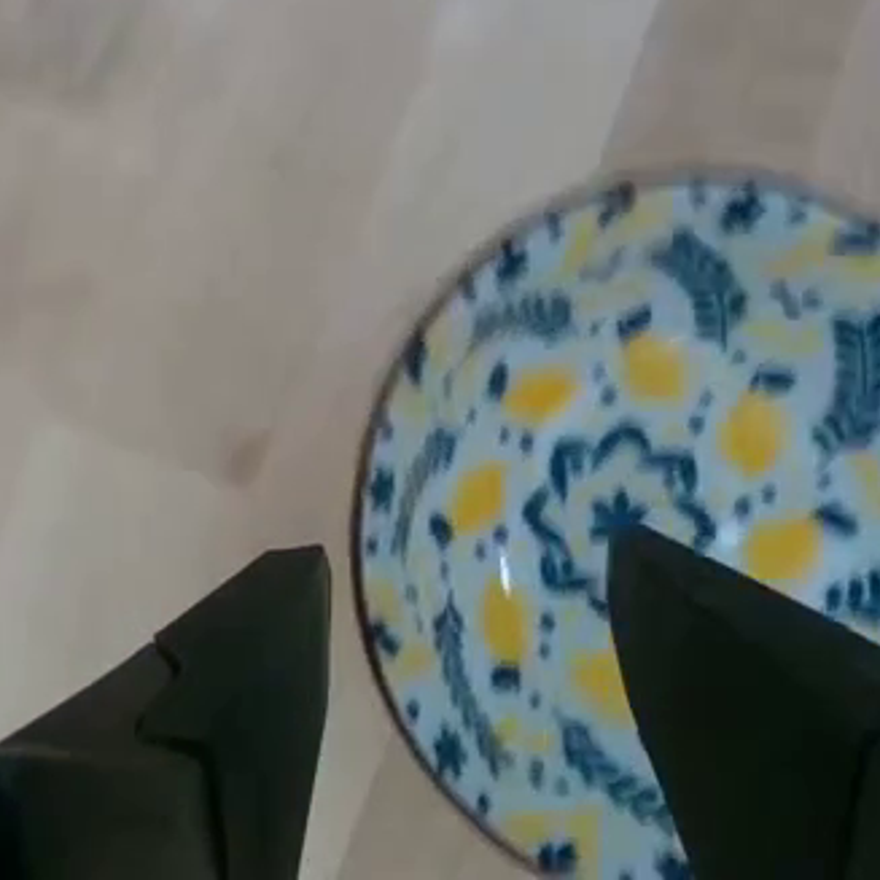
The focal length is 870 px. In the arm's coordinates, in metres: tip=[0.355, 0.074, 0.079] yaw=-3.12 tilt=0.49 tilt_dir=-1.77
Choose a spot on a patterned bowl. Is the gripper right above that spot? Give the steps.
Patterned bowl: pixel (703, 367)
Where the gripper would land: (378, 540)
Gap right in the image: about 0.069 m
Gap up in the image: about 0.038 m
Image right, in the arm's axes = (cos(yaw), sin(yaw)) = (cos(-3.12), sin(-3.12)) = (-1.000, -0.022)
Image up, in the arm's axes = (-sin(yaw), cos(yaw)) = (0.022, -1.000)
Move = gap right * image right + gap up * image up = 0.069 * (-1.000, -0.022) + 0.038 * (0.022, -1.000) = (-0.068, -0.040) m
New position = tip + move = (0.355, 0.074) + (-0.068, -0.040) = (0.287, 0.034) m
Length of the move = sqrt((-0.068)^2 + (-0.040)^2) = 0.079 m
Lined up (within 0.02 m)? 0.079 >= 0.02, so no
